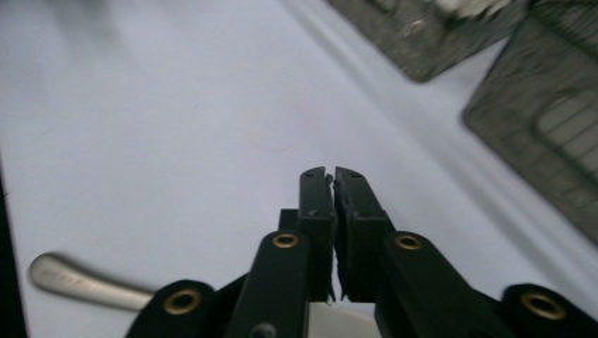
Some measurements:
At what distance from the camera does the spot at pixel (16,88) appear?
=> approx. 24.0 cm
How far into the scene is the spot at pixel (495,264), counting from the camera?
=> approx. 15.2 cm
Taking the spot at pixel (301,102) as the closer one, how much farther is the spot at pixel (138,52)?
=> approx. 3.7 cm
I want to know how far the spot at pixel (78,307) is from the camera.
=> approx. 16.4 cm
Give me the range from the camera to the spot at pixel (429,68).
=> approx. 19.2 cm
